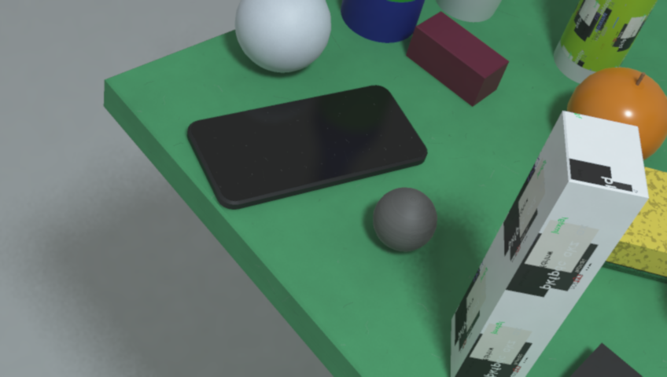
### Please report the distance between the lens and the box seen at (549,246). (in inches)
Around 18.4 inches

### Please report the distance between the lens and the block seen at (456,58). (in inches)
Around 28.0 inches

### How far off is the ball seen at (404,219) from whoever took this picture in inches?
Around 23.5 inches

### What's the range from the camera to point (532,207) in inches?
Around 18.8 inches

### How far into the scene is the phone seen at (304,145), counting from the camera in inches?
Around 25.8 inches

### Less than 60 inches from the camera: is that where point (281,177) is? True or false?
True

